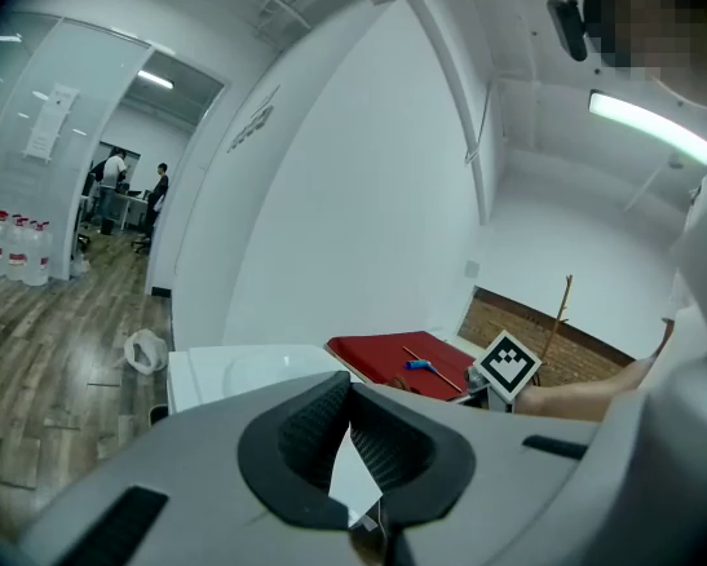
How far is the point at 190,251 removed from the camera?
97.3cm

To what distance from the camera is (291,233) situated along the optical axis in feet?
1.473

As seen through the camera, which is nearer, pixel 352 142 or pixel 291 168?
pixel 291 168

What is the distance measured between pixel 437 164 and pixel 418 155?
0.716 feet

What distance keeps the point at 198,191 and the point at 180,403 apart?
2128 millimetres

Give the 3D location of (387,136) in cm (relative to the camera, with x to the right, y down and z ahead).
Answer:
(11.2, -48.2, 55.2)

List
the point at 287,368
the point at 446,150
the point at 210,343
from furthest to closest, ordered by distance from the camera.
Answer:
the point at 446,150 → the point at 210,343 → the point at 287,368

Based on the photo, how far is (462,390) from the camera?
65.0 cm

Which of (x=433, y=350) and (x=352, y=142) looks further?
(x=433, y=350)

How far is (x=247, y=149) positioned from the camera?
606 mm

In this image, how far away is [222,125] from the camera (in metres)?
1.396

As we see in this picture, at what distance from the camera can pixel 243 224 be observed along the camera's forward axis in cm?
41.7

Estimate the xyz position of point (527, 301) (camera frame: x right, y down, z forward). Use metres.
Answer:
(1.940, 0.194, 1.752)

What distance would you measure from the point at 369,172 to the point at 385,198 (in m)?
0.128

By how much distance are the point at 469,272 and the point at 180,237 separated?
10.265 ft

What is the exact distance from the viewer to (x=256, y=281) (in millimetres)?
425

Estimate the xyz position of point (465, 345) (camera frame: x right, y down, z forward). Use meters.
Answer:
(1.272, 0.700, 1.971)

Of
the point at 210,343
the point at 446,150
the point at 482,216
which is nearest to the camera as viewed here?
the point at 210,343

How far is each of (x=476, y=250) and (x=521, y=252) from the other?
539 millimetres

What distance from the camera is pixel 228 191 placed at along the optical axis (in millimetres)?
609

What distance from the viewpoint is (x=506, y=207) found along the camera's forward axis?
2012 mm

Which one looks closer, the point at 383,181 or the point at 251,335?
the point at 251,335

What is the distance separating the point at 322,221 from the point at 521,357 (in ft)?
1.625
